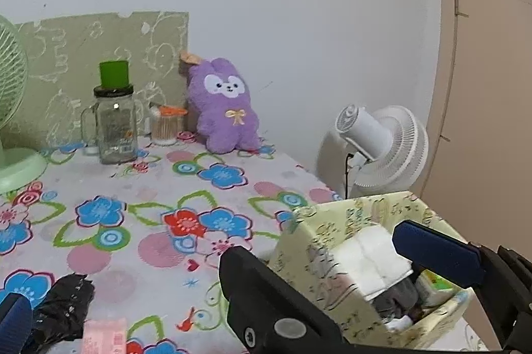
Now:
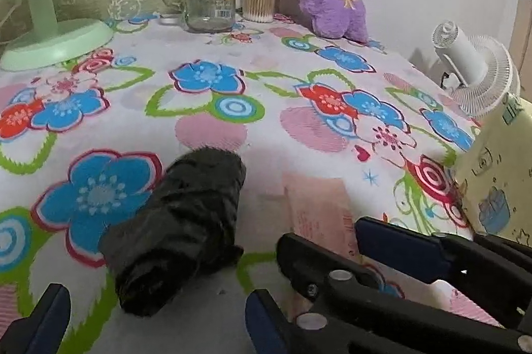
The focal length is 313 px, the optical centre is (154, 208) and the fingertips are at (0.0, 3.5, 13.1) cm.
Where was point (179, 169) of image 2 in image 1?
[56, 287]
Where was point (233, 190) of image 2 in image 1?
[79, 300]
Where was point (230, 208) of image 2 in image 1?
[79, 310]
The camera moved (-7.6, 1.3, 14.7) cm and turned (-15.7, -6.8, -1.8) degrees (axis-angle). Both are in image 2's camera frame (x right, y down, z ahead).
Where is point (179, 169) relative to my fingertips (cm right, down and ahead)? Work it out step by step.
Same point in image 1: (56, 287)
Lens distortion: too large to triangulate
Estimated depth ≈ 16.7 cm
Right of the camera = (x - centre x) * depth / focal length = (179 - 154) * 16.7 / 313 = 1.3 cm
Down from the camera = (y - centre y) * depth / focal length = (169 - 208) * 16.7 / 313 = -2.1 cm
From the fingertips = (right, down, depth) - fingertips = (1.3, -2.1, 16.7) - (0.0, 3.5, 13.1) = (1.3, -5.6, 3.6) cm
If I closed now, would that point be between the fingertips? no
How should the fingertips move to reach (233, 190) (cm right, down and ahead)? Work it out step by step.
Same point in image 1: (79, 300)
Lens distortion: small
With the camera's turn undone = (79, 300) rotated by (15.7, 6.8, 1.8) degrees = (118, 209)
Parallax in x = 118 - 233 = -115 px
Pixels from centre = 118 - 154 = -36 px
Depth = (focal length * move right - pixels from centre * move ahead) / parallax = (313 * (-7.6) - (-36) * 14.7) / (-115) = (-2378.8 - (-529.2)) / (-115) = -1849.6 / (-115) = 16.1 cm
Right of the camera = (x - centre x) * depth / focal length = (233 - 154) * 16.1 / 313 = 4.1 cm
Down from the camera = (y - centre y) * depth / focal length = (190 - 208) * 16.1 / 313 = -0.9 cm
From the fingertips = (right, down, depth) - fingertips = (4.1, -0.9, 16.1) - (0.0, 3.5, 13.1) = (4.1, -4.4, 3.0) cm
If I closed now, would that point be between the fingertips? no
